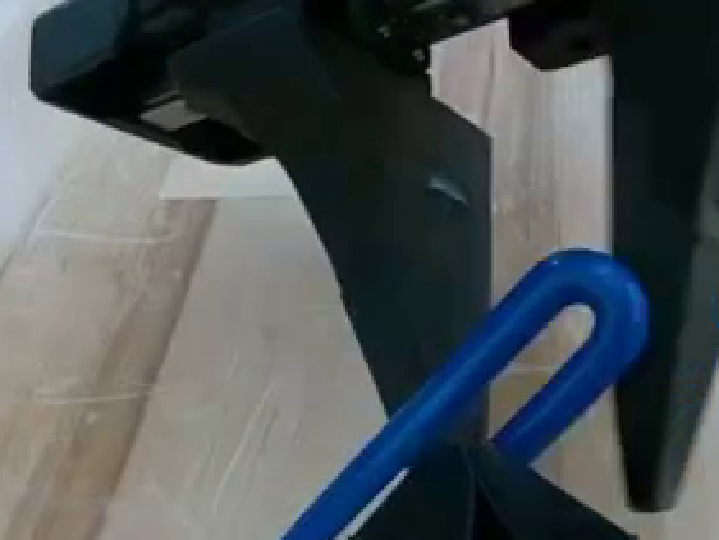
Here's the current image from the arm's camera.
camera to the surface at [533, 428] distance pls
=> about 10.9cm
The surface at [70, 333] is it farther from camera than the surface at [640, 525]? True or false?
=> true
Give me the range from the camera to the surface at [569, 333].
=> about 18.2cm
Is the camera more than 40cm away from the surface at [548, 341]? True or false?
=> false
How far is the surface at [3, 387] from me, looking through this camera?
=> about 20.4cm
The surface at [548, 341] from the surface at [569, 333], distance?
=> about 0.5cm
